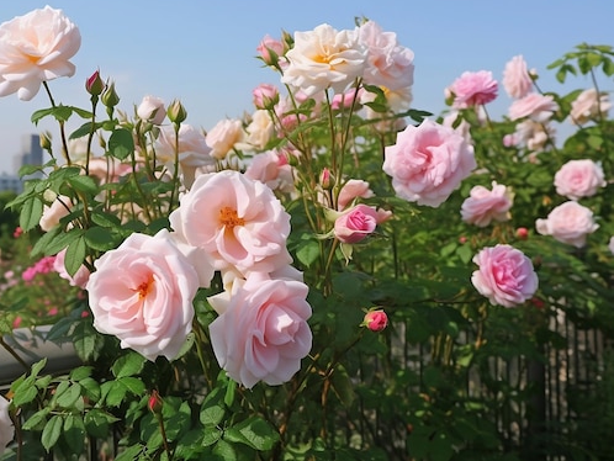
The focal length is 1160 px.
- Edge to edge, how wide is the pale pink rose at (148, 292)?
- approximately 90 mm
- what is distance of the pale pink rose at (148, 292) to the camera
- approximately 880 mm
